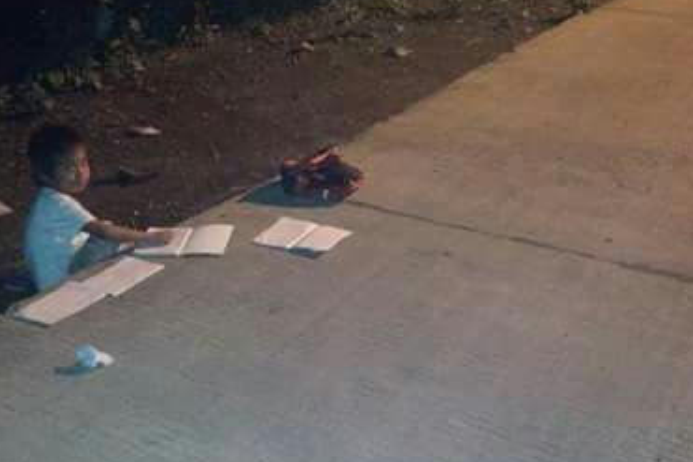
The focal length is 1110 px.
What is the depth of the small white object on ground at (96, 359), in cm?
368.2
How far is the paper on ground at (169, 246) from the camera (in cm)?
455.1
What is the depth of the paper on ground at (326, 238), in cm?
468.4
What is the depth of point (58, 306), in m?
4.12
